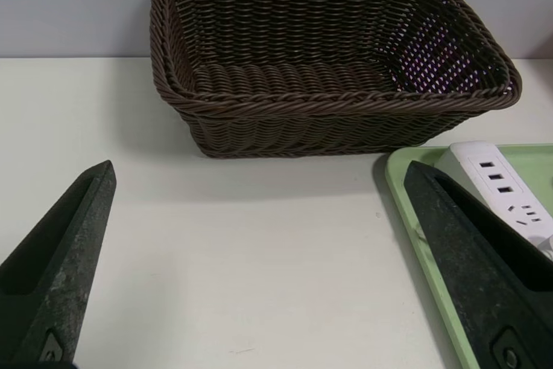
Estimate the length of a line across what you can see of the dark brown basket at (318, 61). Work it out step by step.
Real span ≈ 29.6 cm
Edge pixels: (152, 63), (511, 63)
Apparent span = 511 - 152 = 359 px
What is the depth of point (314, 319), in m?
0.285
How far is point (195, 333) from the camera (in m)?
0.276
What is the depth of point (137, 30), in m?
0.438
